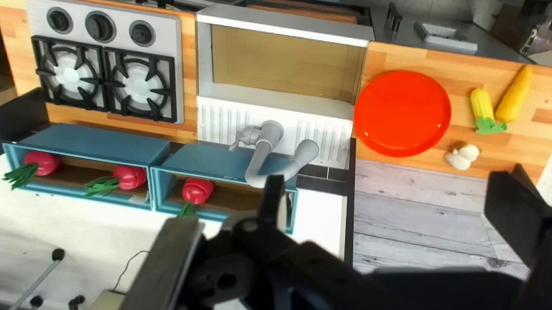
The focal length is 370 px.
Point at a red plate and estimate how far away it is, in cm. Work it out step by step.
Pixel: (402, 112)
Opposite edges: (354, 113), (451, 113)
Size in pixels = 451 - 354 = 97 px
True size: about 17.9 cm
Depth = focal length * true size / size in pixels = 370 * 17.9 / 97 = 68.3 cm
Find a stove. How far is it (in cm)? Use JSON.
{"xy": [104, 60], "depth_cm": 72.8}
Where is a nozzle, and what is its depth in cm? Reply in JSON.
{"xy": [305, 153], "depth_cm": 71.5}
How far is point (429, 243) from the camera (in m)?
0.58
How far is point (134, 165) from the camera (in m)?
0.69
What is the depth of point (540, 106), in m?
0.67
